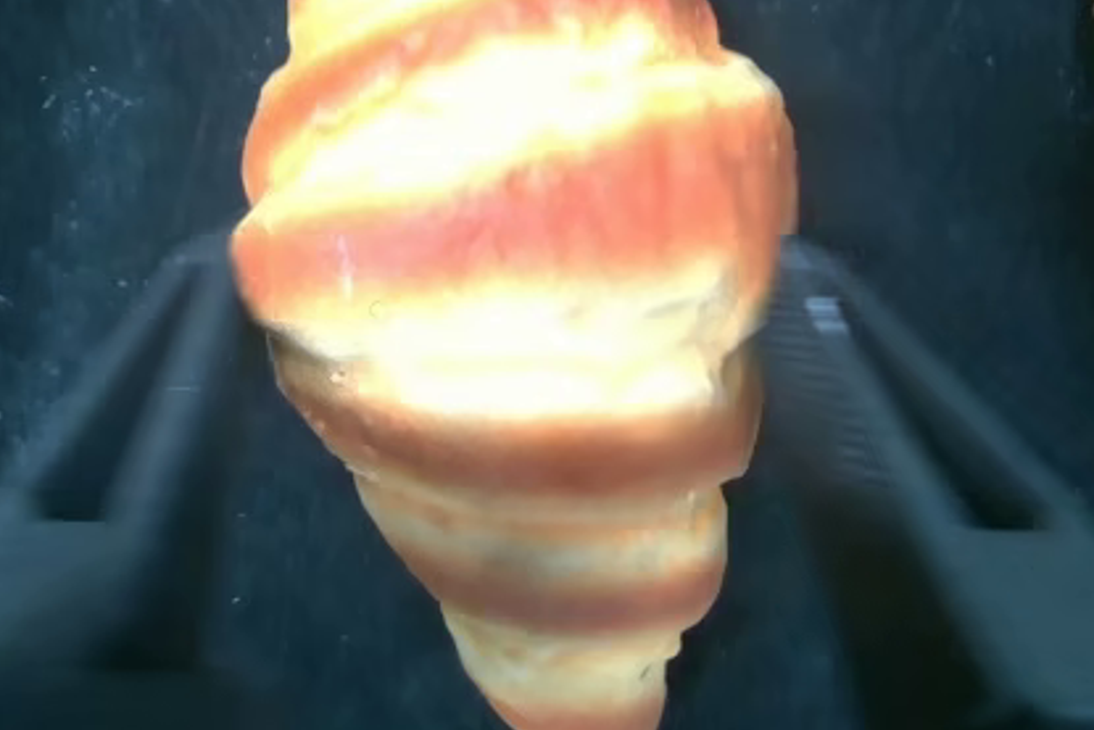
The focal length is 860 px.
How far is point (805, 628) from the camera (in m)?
0.156
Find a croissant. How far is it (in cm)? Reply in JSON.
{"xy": [510, 233], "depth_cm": 8.9}
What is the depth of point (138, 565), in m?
0.072
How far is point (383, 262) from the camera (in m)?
0.091
